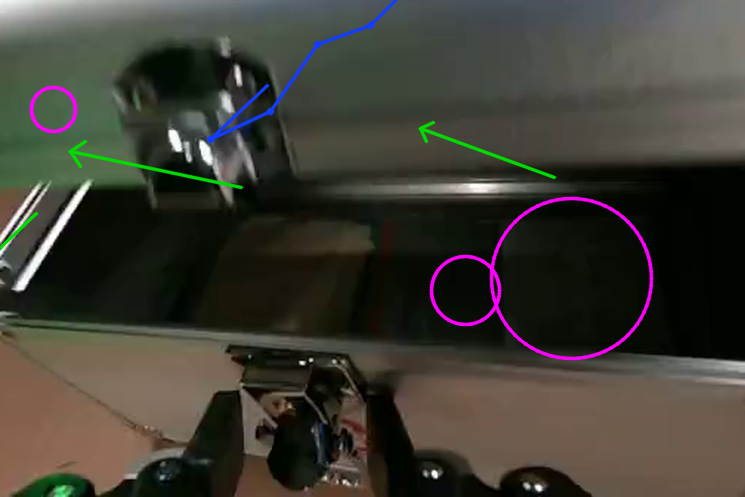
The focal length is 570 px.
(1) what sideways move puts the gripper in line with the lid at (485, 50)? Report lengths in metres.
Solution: right 0.034 m
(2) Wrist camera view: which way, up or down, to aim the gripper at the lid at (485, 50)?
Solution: up
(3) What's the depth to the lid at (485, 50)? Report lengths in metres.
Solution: about 0.100 m
